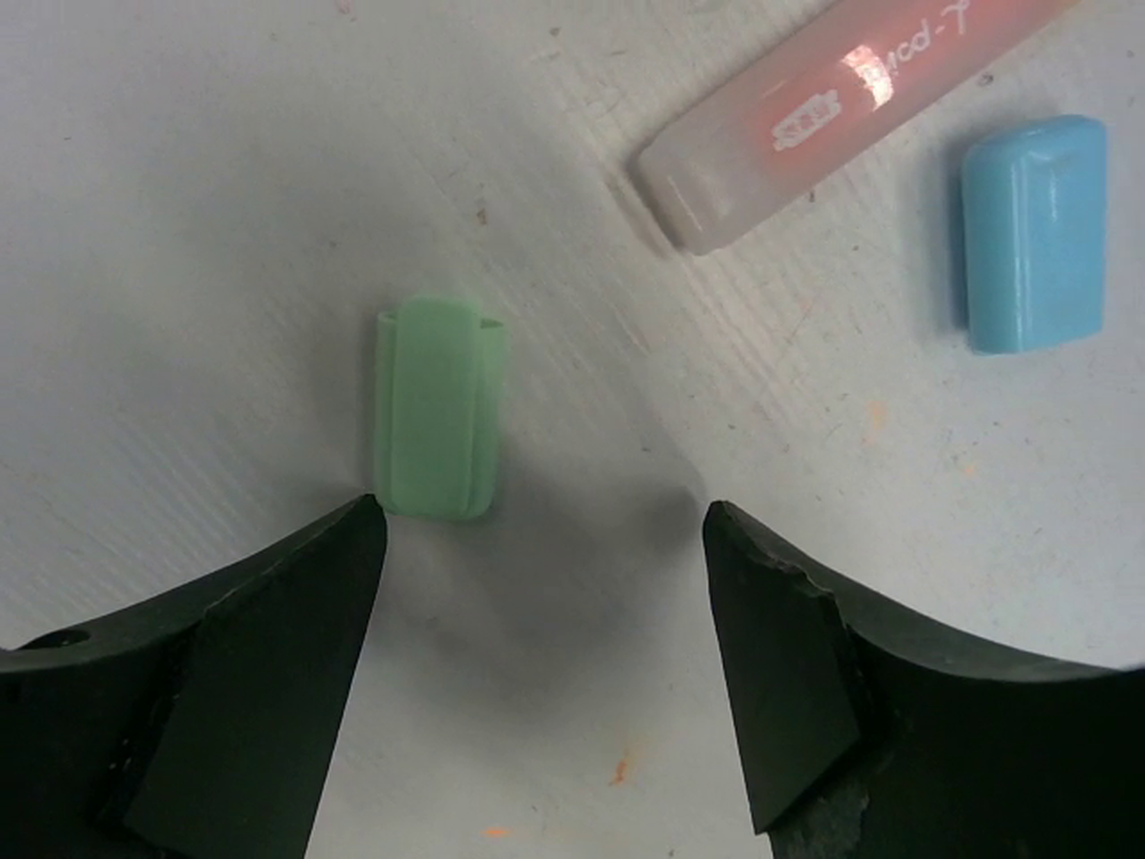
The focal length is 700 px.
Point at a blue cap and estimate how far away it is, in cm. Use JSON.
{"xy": [1033, 231], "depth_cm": 12.5}
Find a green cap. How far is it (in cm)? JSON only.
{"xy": [439, 408], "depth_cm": 13.8}
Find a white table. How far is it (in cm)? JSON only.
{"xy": [217, 215], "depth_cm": 12.9}
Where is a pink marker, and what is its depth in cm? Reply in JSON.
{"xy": [841, 108], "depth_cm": 11.9}
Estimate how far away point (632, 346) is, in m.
0.143
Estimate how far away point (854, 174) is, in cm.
13.5
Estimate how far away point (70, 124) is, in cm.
12.2
